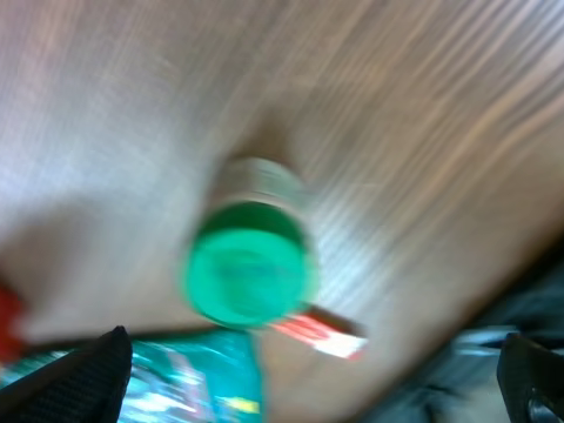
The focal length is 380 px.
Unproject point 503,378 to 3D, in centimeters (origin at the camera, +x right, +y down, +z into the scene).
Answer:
(5.4, 4.1, 8.8)

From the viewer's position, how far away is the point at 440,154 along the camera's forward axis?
0.823 ft

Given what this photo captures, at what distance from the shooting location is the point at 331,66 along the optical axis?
21.8 centimetres

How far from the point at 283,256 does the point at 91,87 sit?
15.0 centimetres

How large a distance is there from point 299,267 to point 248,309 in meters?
0.030

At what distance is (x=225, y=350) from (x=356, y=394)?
0.161m

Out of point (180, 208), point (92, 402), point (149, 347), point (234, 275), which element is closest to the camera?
point (92, 402)

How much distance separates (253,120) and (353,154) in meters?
0.068

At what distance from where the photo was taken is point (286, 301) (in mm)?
172

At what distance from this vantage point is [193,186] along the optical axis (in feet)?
0.841

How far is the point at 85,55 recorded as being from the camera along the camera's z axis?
212 mm

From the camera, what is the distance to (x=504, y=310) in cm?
32.1

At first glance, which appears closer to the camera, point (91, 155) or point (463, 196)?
point (91, 155)

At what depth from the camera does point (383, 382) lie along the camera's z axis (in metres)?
0.387

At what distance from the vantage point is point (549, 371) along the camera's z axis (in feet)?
0.232

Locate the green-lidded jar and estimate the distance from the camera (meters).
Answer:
(249,261), 0.165 meters

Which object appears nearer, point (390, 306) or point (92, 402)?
point (92, 402)

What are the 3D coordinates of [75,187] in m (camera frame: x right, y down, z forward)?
(-0.131, -0.015, 0.253)
